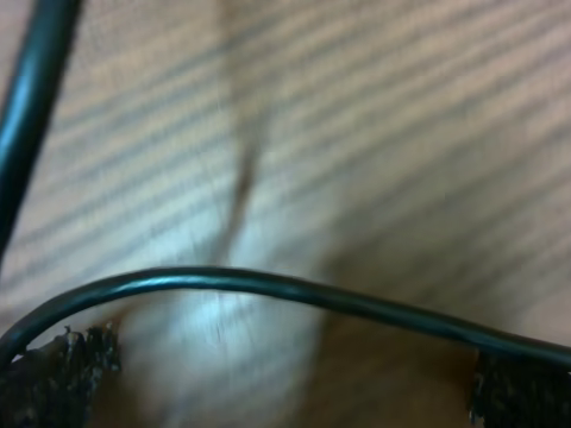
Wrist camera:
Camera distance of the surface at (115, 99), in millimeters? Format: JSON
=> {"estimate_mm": 111}
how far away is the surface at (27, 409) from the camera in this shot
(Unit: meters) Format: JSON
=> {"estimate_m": 0.072}
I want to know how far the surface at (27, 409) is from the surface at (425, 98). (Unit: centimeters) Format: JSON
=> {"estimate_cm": 11.7}
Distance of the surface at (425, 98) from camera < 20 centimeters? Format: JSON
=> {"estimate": true}
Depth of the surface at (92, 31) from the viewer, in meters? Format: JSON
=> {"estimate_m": 0.115}
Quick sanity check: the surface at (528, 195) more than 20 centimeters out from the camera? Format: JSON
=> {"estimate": false}
